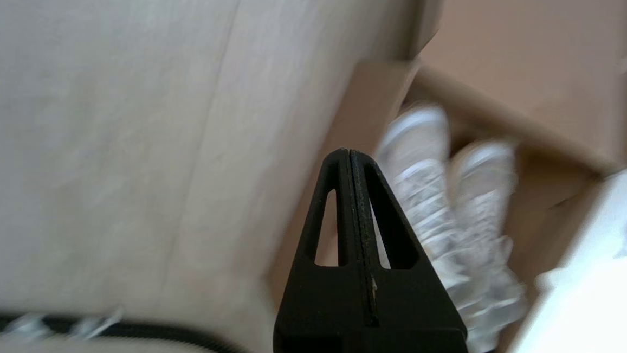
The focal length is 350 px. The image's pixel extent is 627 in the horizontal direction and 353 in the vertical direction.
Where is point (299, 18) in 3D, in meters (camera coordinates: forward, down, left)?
(0.366, -0.164, 0.014)

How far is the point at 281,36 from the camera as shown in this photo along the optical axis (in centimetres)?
36.8

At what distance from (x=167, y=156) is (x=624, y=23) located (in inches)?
21.41

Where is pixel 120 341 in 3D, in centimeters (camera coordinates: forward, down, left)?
(42.5, 20.0, 23.4)

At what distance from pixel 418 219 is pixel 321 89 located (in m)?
0.183

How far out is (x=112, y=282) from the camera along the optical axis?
404mm

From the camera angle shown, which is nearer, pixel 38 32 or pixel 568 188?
pixel 38 32

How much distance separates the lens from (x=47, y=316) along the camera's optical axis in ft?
1.293

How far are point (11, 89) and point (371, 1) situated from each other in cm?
35.8

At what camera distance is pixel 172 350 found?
0.442 m

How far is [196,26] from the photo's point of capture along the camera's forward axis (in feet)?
1.130

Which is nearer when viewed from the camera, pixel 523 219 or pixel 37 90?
pixel 37 90

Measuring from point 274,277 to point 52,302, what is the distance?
24.6 cm

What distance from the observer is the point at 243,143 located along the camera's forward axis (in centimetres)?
39.5

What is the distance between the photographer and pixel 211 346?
462 mm

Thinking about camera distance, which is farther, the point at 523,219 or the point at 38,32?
the point at 523,219

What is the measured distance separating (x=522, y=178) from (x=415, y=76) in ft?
0.878

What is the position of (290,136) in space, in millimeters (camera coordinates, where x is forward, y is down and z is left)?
(407, -45, 26)

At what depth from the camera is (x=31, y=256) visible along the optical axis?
1.217ft

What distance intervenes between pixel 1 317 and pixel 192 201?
0.233 m

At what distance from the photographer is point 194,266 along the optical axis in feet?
1.397
